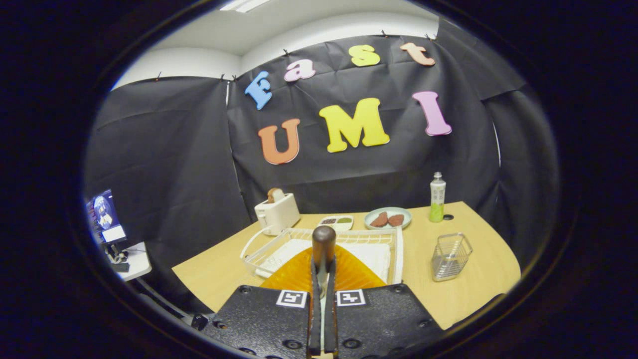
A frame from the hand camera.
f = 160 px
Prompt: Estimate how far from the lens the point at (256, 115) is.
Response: 40.0 inches

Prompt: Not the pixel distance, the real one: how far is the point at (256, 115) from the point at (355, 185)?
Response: 35.6 inches

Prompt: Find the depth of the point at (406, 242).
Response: 17.4 inches

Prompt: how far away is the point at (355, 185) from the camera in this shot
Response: 36.0 inches

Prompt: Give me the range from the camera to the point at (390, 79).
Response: 28.0 inches

